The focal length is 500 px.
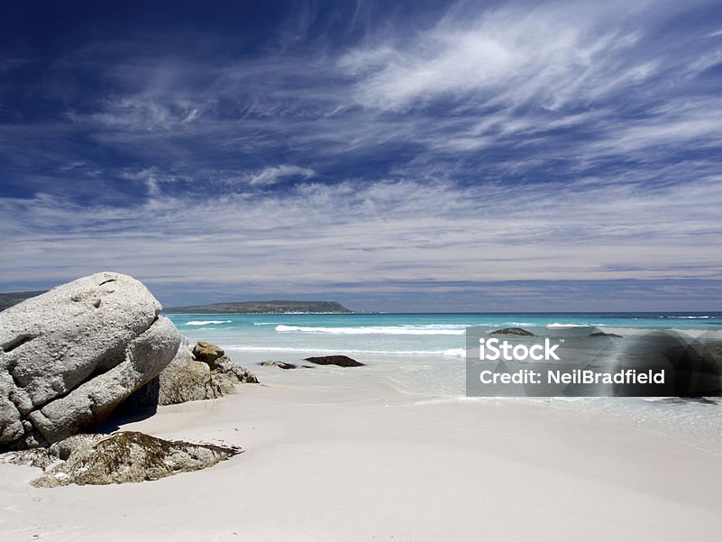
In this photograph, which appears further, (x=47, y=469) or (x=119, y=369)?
(x=119, y=369)

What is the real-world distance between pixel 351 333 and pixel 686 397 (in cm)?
3084

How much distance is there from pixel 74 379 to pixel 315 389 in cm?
646

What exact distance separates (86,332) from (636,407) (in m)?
9.26

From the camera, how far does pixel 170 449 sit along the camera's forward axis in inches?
212

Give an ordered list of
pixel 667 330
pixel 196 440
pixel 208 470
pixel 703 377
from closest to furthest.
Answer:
1. pixel 208 470
2. pixel 196 440
3. pixel 703 377
4. pixel 667 330

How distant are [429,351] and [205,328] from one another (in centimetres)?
3014

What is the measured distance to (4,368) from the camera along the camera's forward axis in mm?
5868

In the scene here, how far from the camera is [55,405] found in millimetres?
5990

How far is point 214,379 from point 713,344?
11.8 metres

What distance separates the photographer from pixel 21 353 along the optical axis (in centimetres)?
589

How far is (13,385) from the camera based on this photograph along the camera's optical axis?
5905 millimetres

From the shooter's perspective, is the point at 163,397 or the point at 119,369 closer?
the point at 119,369

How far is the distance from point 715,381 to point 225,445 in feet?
33.9

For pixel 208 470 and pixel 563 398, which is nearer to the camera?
pixel 208 470

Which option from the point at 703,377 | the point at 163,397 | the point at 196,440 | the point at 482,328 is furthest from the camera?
the point at 482,328

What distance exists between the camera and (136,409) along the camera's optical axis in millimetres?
8046

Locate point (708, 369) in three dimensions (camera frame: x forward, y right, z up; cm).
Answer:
(1081, 770, -217)

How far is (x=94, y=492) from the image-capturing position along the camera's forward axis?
15.1 feet

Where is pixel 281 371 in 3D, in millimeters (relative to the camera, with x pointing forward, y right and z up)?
(15539, -2446, -3089)

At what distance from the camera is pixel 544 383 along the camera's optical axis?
461 inches

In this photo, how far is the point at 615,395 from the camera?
10.4 metres

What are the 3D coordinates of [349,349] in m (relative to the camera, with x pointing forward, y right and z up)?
(24.74, -0.56, -3.87)
